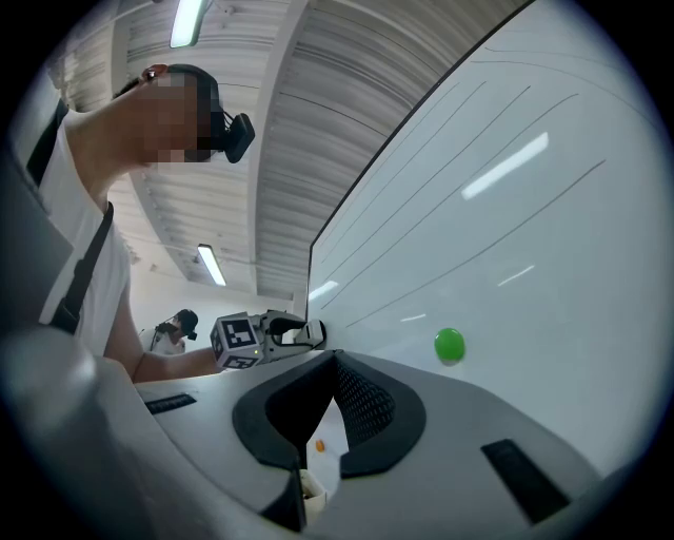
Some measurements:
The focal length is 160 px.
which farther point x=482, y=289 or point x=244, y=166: point x=244, y=166
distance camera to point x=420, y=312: 0.18 m
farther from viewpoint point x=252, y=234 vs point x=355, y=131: point x=252, y=234
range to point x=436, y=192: 0.19 m
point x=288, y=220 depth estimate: 2.09 m
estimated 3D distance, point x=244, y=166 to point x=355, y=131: 1.17 m
